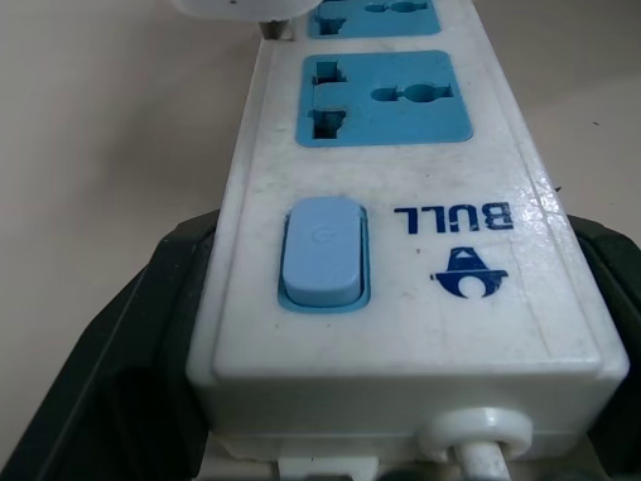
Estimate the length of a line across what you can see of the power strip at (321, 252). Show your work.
Real size ≈ 5.5 cm
Edges: (200, 306), (537, 158)
Apparent size = √((537 − 200)² + (306 − 158)²) = 368 px
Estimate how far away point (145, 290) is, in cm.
6.7
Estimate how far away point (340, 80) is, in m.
0.10
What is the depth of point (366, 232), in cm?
7.2
